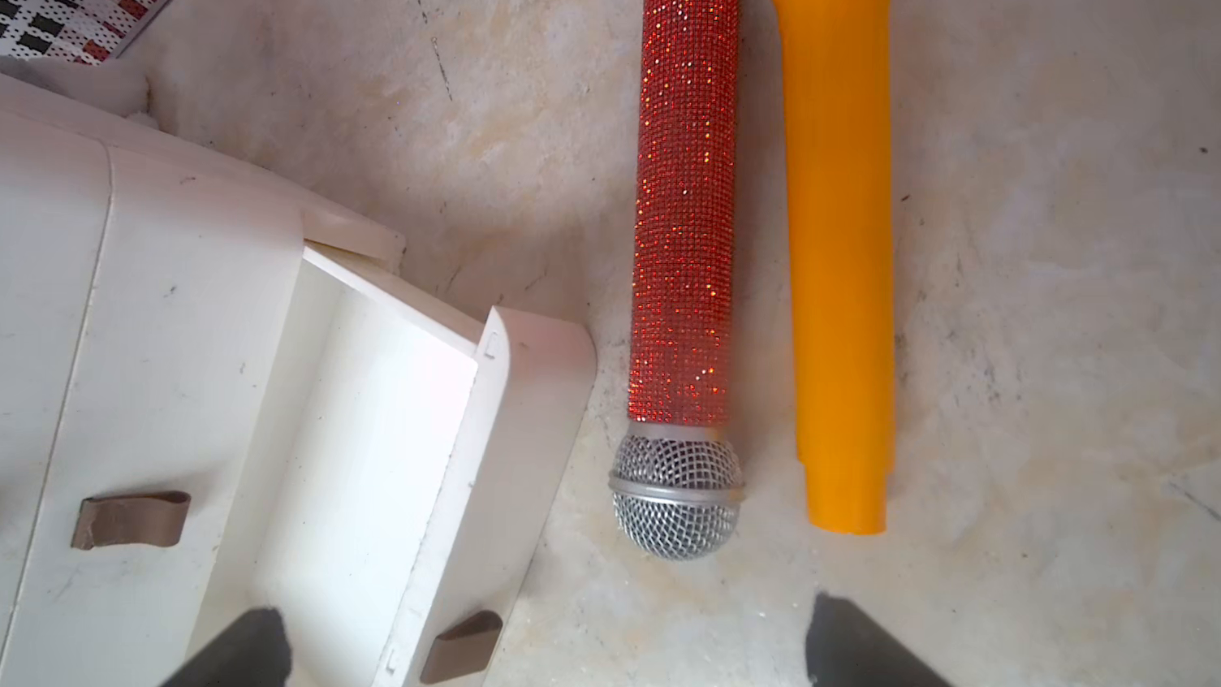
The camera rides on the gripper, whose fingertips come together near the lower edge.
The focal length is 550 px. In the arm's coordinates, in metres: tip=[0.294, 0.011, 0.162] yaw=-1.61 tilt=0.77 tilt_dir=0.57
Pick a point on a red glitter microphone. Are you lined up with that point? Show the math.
Red glitter microphone: pixel (679, 469)
Spot straight below the gripper: (700, 541)
Offset right in the image ≈ -0.005 m
Offset up in the image ≈ 0.023 m
Image right, in the arm's axes = (cos(yaw), sin(yaw)) = (cos(-1.61), sin(-1.61)) = (-0.039, -0.999)
Image up, in the arm's axes = (-sin(yaw), cos(yaw)) = (0.999, -0.039)
Move = offset right × image right + offset up × image up = -0.005 × (-0.039, -0.999) + 0.023 × (0.999, -0.039) = (0.023, 0.004) m
Target = tip + move = (0.294, 0.011) + (0.023, 0.004) = (0.317, 0.015) m
Distance to move = √(0.023² + 0.004²) = 0.023 m
Lined up (within 0.02 m)? 0.023 ≥ 0.02, so no
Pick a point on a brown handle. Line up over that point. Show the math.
Brown handle: pixel (143, 517)
Spot straight below the gripper: (700, 541)
Offset right in the image ≈ -0.195 m
Offset up in the image ≈ 0.002 m
Image right, in the arm's axes = (cos(yaw), sin(yaw)) = (cos(-1.61), sin(-1.61)) = (-0.039, -0.999)
Image up, in the arm's axes = (-sin(yaw), cos(yaw)) = (0.999, -0.039)
Move = offset right × image right + offset up × image up = -0.195 × (-0.039, -0.999) + 0.002 × (0.999, -0.039) = (0.010, 0.195) m
Target = tip + move = (0.294, 0.011) + (0.010, 0.195) = (0.304, 0.206) m
Distance to move = √(0.010² + 0.195²) = 0.195 m
Lined up before the move (within 0.02 m)? 0.195 ≥ 0.02, so no
